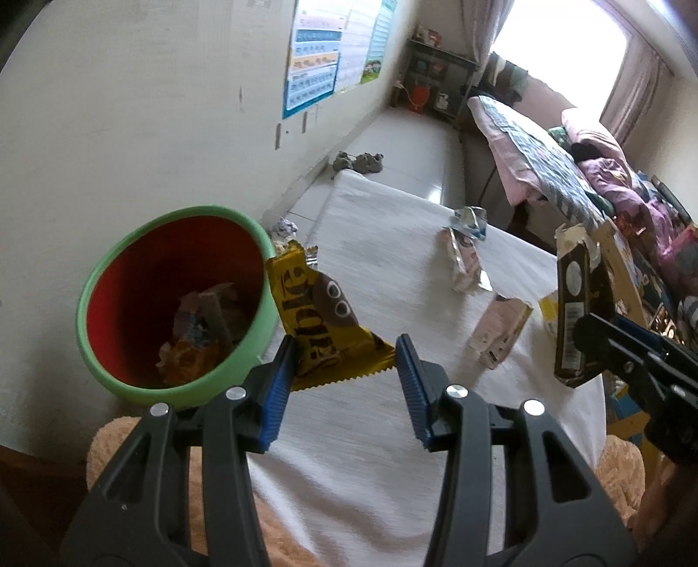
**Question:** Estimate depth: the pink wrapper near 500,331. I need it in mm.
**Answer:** Its depth is about 236 millimeters.

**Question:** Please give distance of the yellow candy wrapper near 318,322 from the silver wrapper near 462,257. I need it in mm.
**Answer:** approx 279 millimeters

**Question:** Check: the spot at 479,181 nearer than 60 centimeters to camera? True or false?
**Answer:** false

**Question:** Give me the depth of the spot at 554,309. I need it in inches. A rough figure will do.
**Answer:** 12 inches from the camera.

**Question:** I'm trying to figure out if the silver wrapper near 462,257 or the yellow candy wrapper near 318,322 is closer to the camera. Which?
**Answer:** Looks like the yellow candy wrapper.

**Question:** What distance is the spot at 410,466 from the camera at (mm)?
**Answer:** I'd estimate 194 millimeters.

